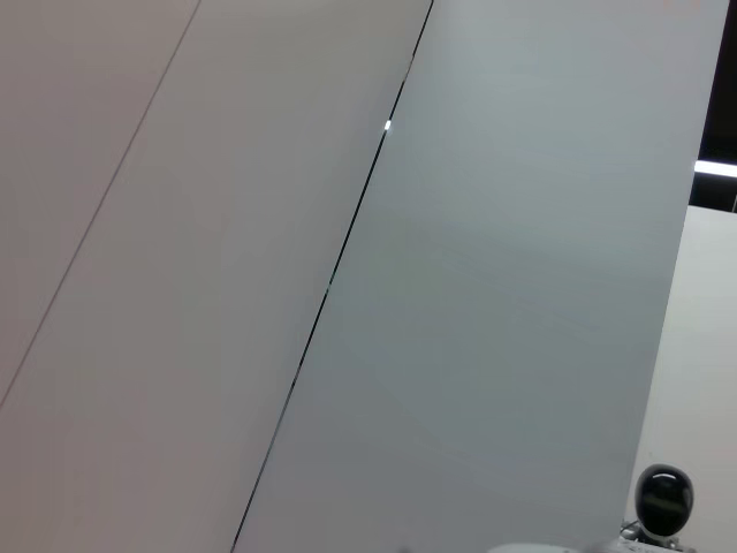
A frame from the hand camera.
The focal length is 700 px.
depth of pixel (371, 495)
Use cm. ~81 centimetres
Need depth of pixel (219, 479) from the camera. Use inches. ~30 inches
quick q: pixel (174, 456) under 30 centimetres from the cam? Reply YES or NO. NO
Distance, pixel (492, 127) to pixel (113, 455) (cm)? ~65 centimetres
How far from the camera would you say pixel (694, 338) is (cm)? ~283 centimetres
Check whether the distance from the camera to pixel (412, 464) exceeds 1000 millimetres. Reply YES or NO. NO
